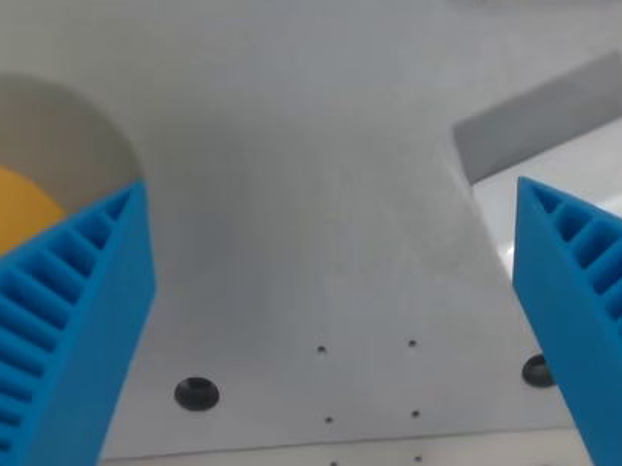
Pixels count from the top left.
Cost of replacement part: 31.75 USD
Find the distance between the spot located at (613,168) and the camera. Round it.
0.30 metres

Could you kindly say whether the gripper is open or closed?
It is open

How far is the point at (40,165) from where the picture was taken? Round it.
0.33 metres

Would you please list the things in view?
Blue gripper fingers, grey surface with holes, orange object, grey strip

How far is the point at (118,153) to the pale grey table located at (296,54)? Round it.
0.07 metres

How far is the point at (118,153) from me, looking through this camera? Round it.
0.33 metres

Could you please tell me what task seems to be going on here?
No clear task is visible; the gripper is simply held over a mostly bare grey surface.

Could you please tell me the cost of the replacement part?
The replacement part costs 31.75 USD.

